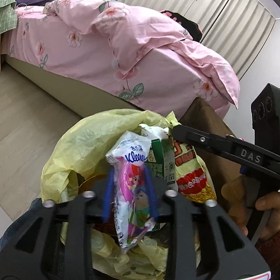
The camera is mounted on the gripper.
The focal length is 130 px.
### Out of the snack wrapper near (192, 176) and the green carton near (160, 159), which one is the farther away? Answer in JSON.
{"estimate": "green carton"}

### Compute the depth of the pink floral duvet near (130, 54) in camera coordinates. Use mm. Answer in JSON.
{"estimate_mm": 377}

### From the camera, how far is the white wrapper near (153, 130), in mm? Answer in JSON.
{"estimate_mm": 163}

